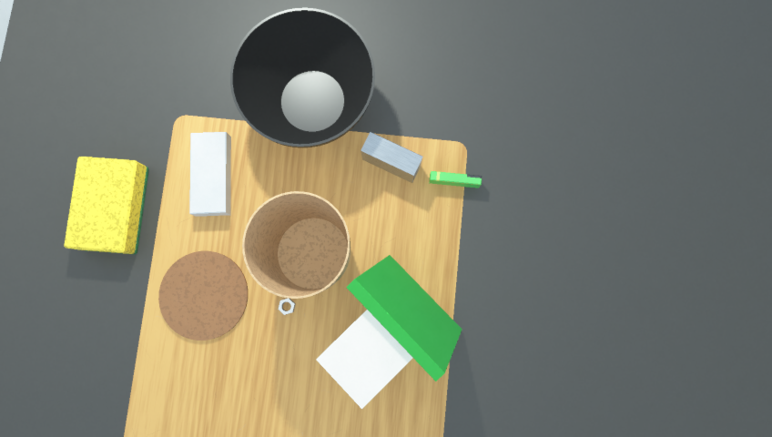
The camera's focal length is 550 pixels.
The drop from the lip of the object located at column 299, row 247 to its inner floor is 11 centimeters.
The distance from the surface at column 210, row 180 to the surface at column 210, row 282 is 11 centimeters.
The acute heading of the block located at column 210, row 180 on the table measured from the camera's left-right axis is 88°.
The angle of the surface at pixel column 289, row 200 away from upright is 3°.
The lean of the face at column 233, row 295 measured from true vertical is 90°.
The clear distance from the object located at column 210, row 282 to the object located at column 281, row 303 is 4 centimeters.
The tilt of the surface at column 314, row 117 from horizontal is 0°.
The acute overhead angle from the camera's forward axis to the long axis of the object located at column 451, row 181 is 81°.
